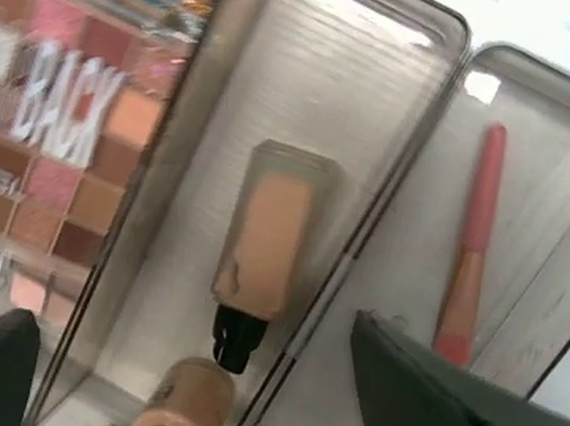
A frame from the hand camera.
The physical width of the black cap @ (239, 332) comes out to 0.8 inches.
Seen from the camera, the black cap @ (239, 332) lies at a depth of 10.7 inches.
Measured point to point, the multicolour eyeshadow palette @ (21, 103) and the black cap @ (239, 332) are 5.1 inches apart.
